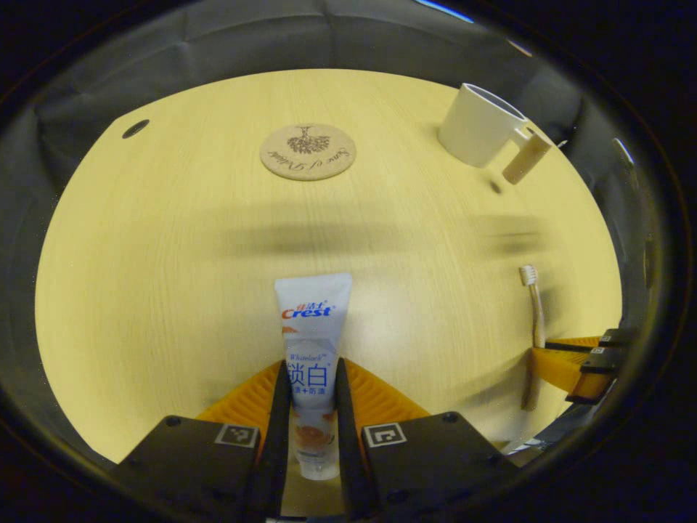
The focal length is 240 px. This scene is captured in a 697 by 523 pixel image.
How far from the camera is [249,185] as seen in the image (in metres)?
0.213

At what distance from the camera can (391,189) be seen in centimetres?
22.9

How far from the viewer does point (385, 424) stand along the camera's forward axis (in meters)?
0.068

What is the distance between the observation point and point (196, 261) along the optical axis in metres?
0.175

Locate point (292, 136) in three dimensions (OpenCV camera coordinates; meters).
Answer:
(-0.063, -0.181, 0.249)

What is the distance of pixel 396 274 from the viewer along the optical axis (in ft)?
0.640

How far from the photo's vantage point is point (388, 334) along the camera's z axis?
177mm

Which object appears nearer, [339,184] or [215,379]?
[215,379]

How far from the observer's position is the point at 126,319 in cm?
14.2

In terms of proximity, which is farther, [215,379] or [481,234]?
[481,234]

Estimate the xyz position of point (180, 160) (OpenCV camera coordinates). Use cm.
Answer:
(-21.4, -15.8, 22.1)

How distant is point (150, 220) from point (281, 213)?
0.155m

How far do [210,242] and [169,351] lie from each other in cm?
12.0

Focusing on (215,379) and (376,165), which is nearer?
(215,379)

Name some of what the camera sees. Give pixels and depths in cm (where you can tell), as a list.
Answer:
- round cork coaster [308,151]: 23.9 cm
- toothpaste tube [313,327]
- toothbrush [534,305]
- white cup [480,125]
- pale wooden desktop [168,254]: 17.3 cm

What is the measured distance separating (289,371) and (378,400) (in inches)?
2.10

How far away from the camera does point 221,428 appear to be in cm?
5.5

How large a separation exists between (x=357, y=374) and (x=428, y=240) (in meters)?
0.149
